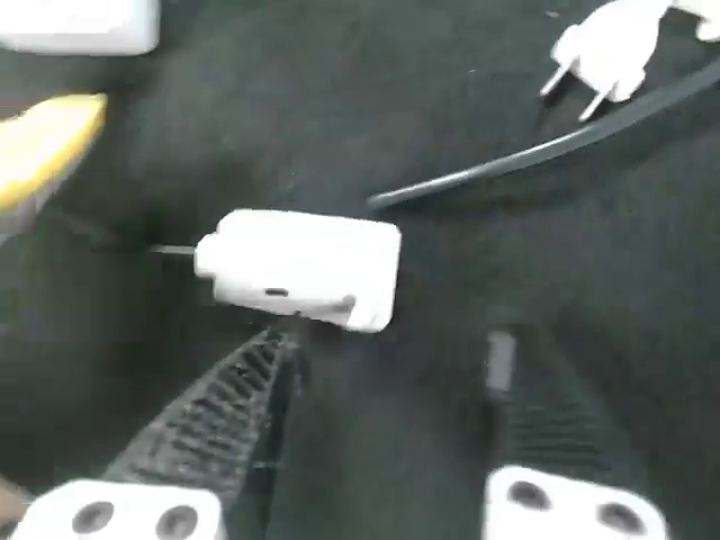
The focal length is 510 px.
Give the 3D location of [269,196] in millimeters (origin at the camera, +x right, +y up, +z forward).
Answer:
(-26, 21, 160)

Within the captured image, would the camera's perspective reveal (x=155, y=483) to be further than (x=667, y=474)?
No

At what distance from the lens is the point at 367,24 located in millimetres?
155

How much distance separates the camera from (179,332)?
165mm

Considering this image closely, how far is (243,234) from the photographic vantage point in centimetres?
13.4

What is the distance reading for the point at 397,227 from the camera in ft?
0.514

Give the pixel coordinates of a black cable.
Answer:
(540, 149)

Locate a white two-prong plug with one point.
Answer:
(608, 51)

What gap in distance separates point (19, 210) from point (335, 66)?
9.5 cm

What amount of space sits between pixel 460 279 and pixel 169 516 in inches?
4.19

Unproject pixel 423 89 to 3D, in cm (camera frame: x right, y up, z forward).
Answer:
(2.1, 5.2, 15.4)

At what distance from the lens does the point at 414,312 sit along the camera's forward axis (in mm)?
158

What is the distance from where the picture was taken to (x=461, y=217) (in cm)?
15.5

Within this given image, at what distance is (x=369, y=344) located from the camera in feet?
0.523

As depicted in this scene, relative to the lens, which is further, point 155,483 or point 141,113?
point 141,113

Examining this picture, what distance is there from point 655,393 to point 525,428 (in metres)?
0.088

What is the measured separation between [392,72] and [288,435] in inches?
4.63

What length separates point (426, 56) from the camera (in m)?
0.154

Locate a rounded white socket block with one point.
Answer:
(304, 270)
